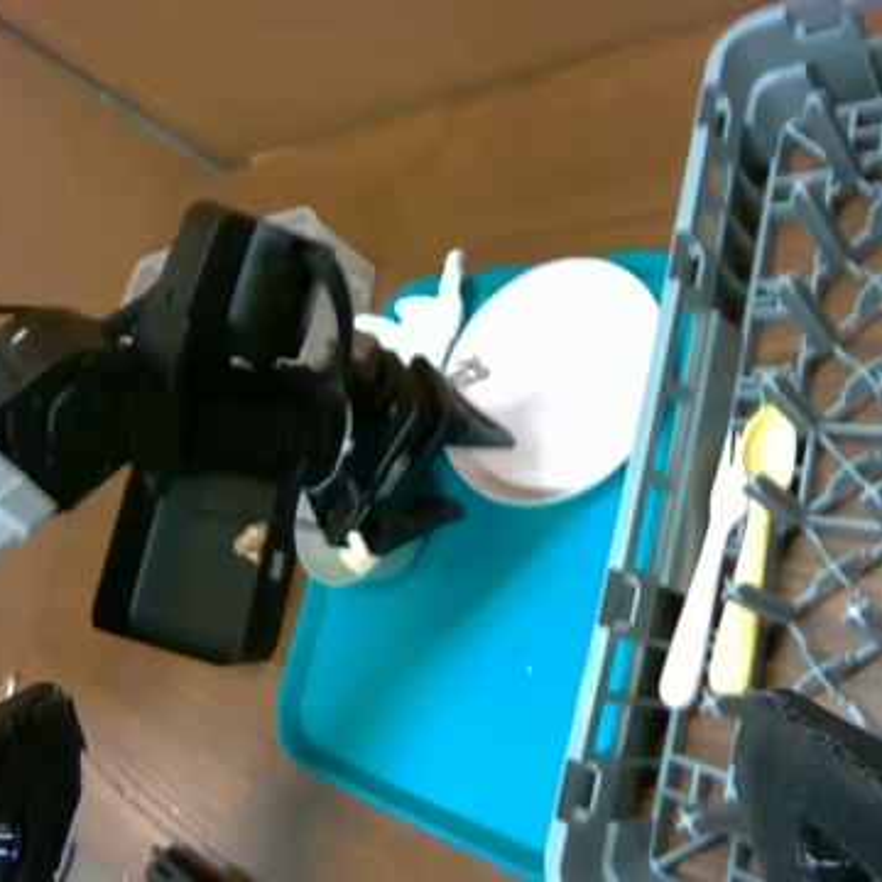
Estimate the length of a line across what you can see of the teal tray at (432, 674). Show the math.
Physical size ≈ 23.4 cm
Opposite edges: (404, 818), (471, 491)
Size in pixels = sqrt((471 - 404)^2 + (818 - 491)^2) = 334 px
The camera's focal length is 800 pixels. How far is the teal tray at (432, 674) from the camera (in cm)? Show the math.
Depth = focal length * physical size / size in pixels = 800 * 23.4 / 334 = 56.0 cm
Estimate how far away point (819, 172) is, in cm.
48.4
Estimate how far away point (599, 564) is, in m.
0.516
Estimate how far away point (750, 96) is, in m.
0.477
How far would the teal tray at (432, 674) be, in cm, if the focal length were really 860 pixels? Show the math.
Depth = focal length * physical size / size in pixels = 860 * 23.4 / 334 = 60.3 cm
